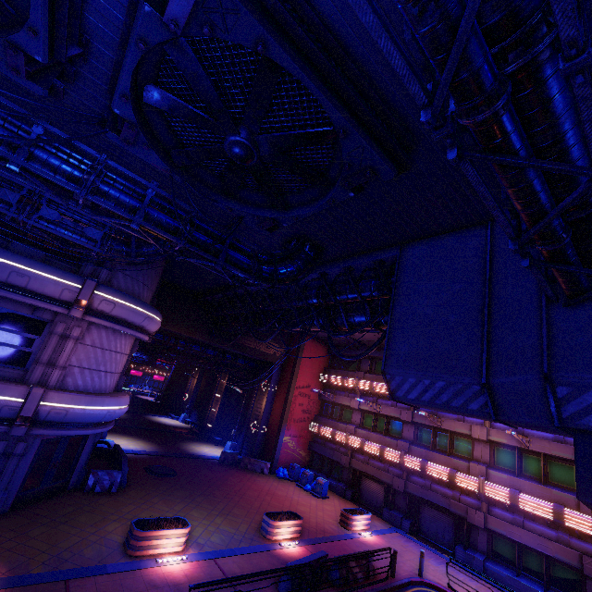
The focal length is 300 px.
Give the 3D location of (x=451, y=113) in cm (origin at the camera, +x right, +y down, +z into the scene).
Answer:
(159, -186, 301)

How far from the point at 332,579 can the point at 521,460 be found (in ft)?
42.4

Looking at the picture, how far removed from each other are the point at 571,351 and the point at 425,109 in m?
5.04

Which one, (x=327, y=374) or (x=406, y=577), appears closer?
(x=406, y=577)

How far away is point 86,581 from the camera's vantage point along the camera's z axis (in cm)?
913

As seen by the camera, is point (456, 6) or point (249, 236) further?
point (249, 236)

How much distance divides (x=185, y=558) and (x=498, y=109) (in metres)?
15.8

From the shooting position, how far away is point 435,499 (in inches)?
760

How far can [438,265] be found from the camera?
9250 millimetres

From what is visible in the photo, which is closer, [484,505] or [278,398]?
[484,505]

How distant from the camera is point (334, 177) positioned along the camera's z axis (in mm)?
7195

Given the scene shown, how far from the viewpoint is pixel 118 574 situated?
973 centimetres

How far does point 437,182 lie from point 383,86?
2951 millimetres

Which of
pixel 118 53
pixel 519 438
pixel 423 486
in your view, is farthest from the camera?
pixel 423 486

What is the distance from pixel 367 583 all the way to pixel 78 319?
1696 cm

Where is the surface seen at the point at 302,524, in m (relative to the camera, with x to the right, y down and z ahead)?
(0.35, 13.15, 17.00)

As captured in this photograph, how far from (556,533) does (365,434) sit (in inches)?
478

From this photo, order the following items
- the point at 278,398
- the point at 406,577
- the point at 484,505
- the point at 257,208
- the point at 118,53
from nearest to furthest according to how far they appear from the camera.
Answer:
the point at 118,53 → the point at 257,208 → the point at 406,577 → the point at 484,505 → the point at 278,398

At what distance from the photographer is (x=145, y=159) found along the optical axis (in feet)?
25.0

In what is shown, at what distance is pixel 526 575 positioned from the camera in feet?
50.8

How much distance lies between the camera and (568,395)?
5.11 meters

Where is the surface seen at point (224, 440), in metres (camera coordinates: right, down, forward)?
(-7.86, 15.86, 32.44)

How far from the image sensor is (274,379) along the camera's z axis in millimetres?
29266
